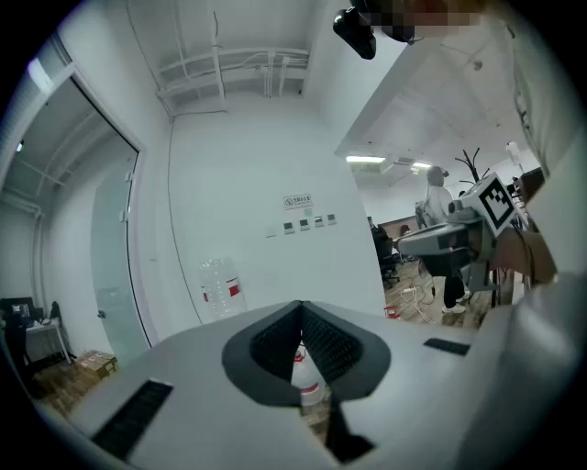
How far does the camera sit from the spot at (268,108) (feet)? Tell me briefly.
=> 4.4 feet from the camera.
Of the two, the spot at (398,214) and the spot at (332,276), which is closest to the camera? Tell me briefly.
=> Going with the spot at (332,276).
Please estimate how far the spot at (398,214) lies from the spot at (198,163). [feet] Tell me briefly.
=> Straight line: 18.0 feet.
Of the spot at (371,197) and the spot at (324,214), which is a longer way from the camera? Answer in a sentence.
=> The spot at (371,197) is further away.
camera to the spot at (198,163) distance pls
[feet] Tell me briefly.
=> 3.5 feet.
